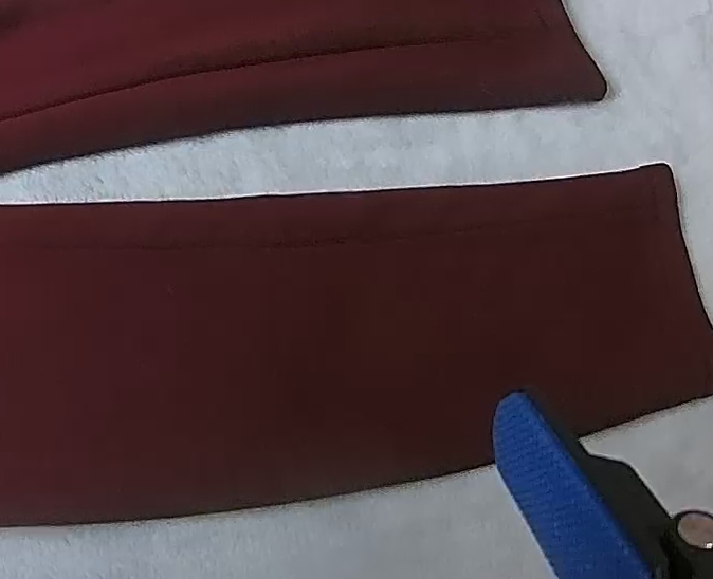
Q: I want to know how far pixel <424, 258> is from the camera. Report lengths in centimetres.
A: Looks like 33.4 cm.
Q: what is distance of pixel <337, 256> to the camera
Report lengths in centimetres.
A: Roughly 32.5 cm from the viewpoint.
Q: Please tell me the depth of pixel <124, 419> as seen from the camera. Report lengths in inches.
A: Roughly 10.9 in from the viewpoint.
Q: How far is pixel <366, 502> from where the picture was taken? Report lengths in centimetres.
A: 28.7 cm.
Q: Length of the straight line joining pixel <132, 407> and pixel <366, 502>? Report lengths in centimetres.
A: Just about 11.5 cm.
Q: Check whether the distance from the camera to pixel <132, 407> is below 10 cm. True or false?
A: False.
